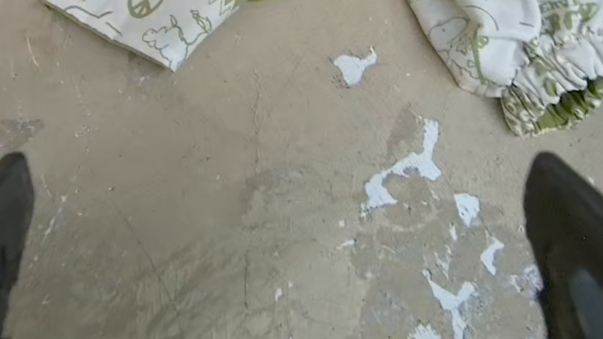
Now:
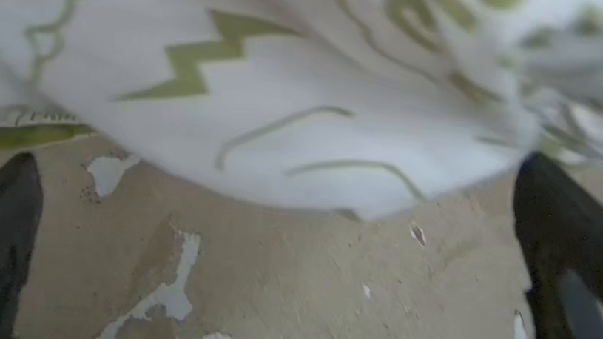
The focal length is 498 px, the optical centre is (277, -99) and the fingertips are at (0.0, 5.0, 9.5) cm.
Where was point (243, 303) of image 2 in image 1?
[484, 175]
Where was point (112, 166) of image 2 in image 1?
[354, 63]
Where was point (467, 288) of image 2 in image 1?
out of view
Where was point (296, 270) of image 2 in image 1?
[524, 157]
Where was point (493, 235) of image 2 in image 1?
out of view
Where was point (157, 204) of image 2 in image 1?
[397, 95]
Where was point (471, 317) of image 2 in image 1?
out of view
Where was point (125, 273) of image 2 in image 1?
[381, 141]
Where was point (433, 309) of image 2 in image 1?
out of view
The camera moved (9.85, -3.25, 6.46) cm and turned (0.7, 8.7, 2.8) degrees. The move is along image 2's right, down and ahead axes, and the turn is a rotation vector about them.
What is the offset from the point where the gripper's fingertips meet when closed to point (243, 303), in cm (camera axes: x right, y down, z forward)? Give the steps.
In image 1: (484, 175)
Lens distortion: small
Corrected for the turn = (484, 175) rotated by (-0.7, -8.7, -2.8) degrees = (413, 161)
Shift in x = 413 - 243 = 170 px
Pixels from centre = 413 - 277 = 136 px
Depth = (focal length * move right - pixels from centre * move ahead) / shift = (498 * 9.85 - 136 * 6.46) / 170 = (4905.3 - 878.56) / 170 = 4026.74 / 170 = 23.7 cm
Right of the camera ≈ -1.6 cm
Down from the camera ≈ 17.9 cm
Offset = (right, down, depth) - fingertips = (-1.6, 17.9, 23.7) - (0.0, 5.0, 9.5) = (-1.6, 12.9, 14.2) cm
Would closing now pinch that exact spot? no
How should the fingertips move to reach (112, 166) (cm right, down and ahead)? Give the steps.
In image 1: (354, 63)
Lens distortion: small
Corrected for the turn = (354, 63) rotated by (-0.7, -8.7, -2.8) degrees = (286, 66)
Shift in x = 286 - 112 = 174 px
Pixels from centre = 286 - 277 = 9 px
Depth = (focal length * move right - pixels from centre * move ahead) / shift = (498 * 9.85 - 9 * 6.46) / 174 = (4905.3 - 58.14) / 174 = 4847.16 / 174 = 27.9 cm
Right of the camera ≈ -9.2 cm
Down from the camera ≈ 13.9 cm
Offset = (right, down, depth) - fingertips = (-9.2, 13.9, 27.9) - (0.0, 5.0, 9.5) = (-9.2, 8.9, 18.4) cm
Would closing now pinch that exact spot? no
